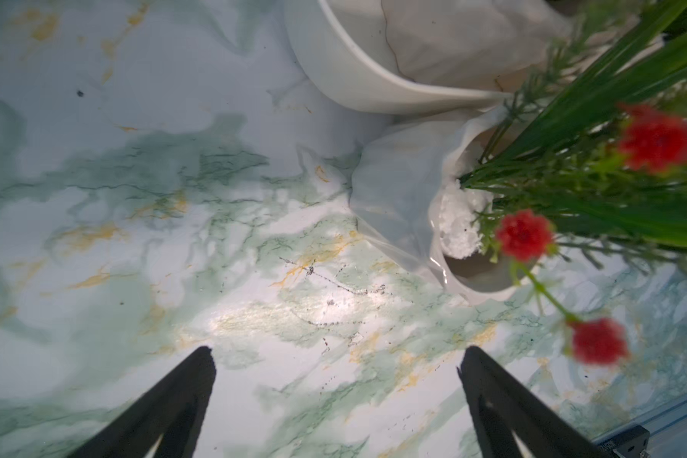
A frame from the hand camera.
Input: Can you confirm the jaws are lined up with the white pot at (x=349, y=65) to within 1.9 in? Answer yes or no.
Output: No.
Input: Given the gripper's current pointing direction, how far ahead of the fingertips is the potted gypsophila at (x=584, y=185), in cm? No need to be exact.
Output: Approximately 1 cm.
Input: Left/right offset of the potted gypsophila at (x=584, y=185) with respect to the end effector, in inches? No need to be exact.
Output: I'd say 3 in right.
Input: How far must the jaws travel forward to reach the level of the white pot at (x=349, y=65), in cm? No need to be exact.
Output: About 5 cm along the axis.
